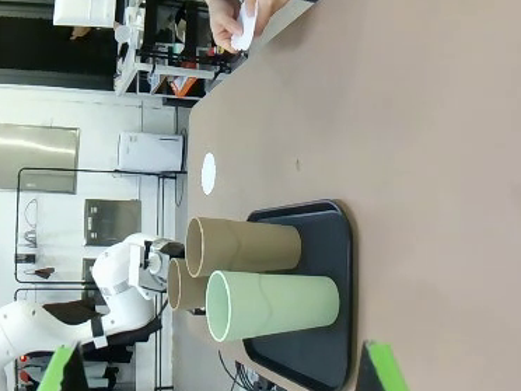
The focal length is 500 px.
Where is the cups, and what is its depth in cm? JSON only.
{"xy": [282, 306], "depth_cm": 59.9}
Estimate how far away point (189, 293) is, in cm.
81.9
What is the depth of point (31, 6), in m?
4.543
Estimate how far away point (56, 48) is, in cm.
459.1
